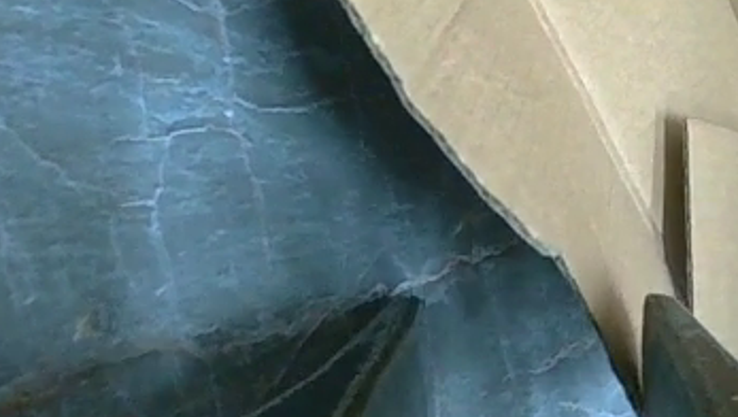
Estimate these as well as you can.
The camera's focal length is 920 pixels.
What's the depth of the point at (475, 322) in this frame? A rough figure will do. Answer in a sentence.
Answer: Seen from the camera, the point at (475, 322) lies at a depth of 17 cm.
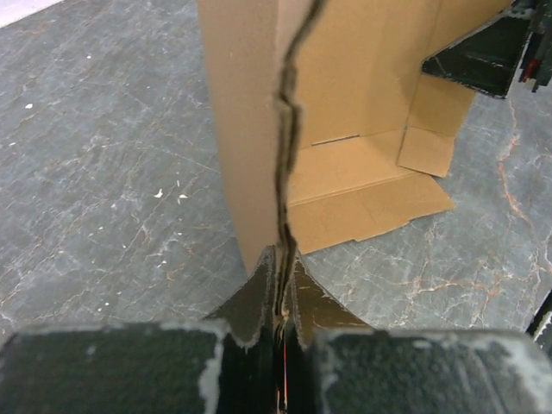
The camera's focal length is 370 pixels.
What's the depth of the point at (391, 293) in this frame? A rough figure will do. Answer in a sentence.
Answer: Seen from the camera, the point at (391, 293) lies at a depth of 35 cm.
